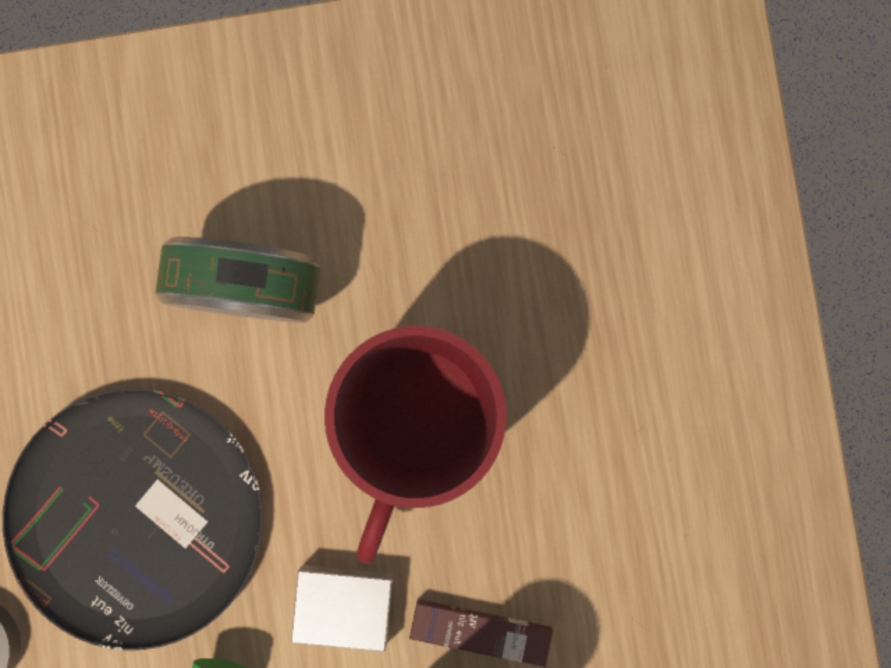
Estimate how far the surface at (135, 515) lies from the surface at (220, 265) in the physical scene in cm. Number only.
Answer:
17
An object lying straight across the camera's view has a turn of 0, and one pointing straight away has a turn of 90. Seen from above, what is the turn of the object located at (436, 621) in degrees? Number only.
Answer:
12
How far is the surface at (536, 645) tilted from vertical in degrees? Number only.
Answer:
90
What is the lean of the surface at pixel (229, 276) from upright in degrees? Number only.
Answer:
87
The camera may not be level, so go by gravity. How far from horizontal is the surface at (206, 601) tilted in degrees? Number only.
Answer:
19
